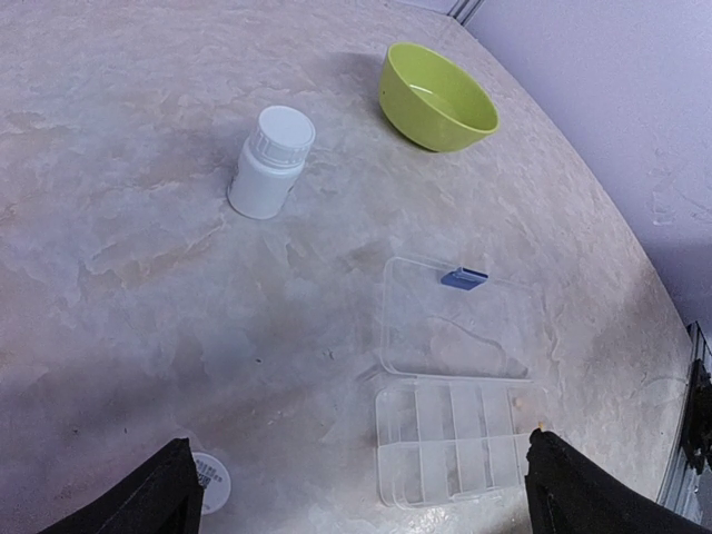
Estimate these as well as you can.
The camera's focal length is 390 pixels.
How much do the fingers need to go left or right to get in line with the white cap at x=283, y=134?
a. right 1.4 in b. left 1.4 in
b. left 1.4 in
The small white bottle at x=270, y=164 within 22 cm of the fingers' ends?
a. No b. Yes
b. Yes
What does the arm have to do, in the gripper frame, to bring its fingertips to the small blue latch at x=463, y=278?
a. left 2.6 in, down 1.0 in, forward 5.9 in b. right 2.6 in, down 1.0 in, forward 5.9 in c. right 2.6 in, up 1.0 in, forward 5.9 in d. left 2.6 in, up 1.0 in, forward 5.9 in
b. right 2.6 in, down 1.0 in, forward 5.9 in
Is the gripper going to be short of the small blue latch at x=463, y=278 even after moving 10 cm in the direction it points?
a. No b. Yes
b. Yes
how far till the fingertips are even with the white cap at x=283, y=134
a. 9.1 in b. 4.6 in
b. 4.6 in
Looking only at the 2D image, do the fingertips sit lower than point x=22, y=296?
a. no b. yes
b. yes
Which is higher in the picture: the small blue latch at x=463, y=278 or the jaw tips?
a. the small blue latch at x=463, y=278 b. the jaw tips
a. the small blue latch at x=463, y=278
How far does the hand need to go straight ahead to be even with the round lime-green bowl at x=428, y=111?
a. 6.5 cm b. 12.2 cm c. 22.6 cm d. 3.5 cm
c. 22.6 cm
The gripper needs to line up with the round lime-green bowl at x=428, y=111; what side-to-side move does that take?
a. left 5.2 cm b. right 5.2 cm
b. right 5.2 cm
